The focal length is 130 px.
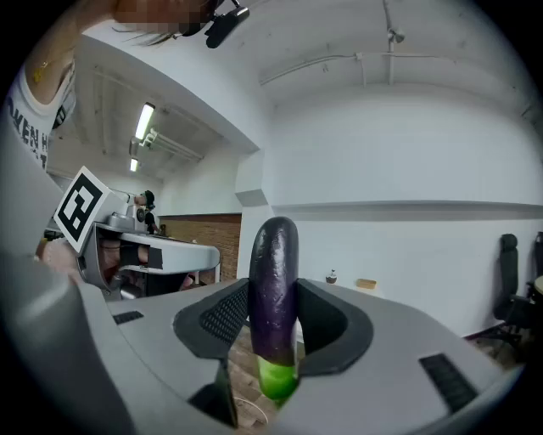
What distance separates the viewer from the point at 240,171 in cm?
161.9

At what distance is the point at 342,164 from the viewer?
1.129 meters

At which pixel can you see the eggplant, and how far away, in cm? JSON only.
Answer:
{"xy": [274, 273], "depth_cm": 10.0}

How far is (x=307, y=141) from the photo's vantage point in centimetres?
137.2

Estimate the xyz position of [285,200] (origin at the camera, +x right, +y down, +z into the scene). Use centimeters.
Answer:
(13.9, -16.6, 139.8)

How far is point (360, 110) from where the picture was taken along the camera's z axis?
107.0 cm

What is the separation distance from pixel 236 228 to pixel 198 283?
179.0 centimetres

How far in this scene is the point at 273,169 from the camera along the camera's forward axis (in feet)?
5.094

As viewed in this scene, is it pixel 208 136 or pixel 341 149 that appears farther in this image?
pixel 208 136

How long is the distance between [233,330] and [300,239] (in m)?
1.383

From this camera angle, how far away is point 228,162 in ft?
7.398

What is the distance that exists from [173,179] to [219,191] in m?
3.611

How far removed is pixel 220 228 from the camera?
2.283m

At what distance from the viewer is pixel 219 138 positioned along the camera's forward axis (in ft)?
8.790

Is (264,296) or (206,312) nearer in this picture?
(206,312)

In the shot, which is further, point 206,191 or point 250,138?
point 206,191

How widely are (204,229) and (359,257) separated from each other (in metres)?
2.789

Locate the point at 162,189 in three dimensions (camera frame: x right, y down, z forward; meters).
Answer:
(-5.264, -1.241, 4.912)
